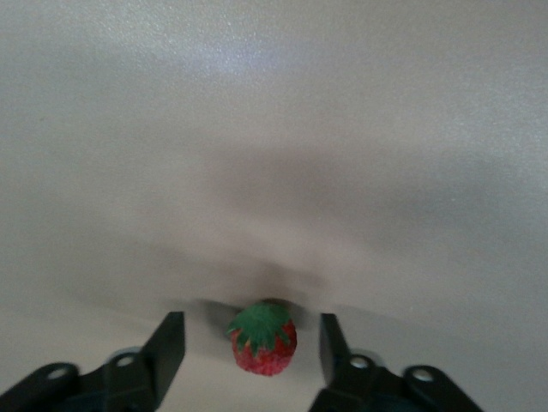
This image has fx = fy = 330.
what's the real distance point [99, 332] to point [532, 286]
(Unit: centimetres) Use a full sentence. The real-world distance between point [99, 332] and point [532, 286] is approximately 22 centimetres.
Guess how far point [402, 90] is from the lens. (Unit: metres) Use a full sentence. The camera sees point [402, 90] at a depth of 0.13 metres.
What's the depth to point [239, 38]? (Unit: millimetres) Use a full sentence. The z-distance from the camera to point [239, 38] is 131 millimetres.
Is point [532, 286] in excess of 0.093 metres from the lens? yes
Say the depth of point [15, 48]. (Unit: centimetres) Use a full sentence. In this image, the depth of point [15, 48] is roughly 14 centimetres.
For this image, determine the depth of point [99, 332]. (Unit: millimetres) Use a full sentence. The distance from the camera to point [99, 332] is 178 millimetres.
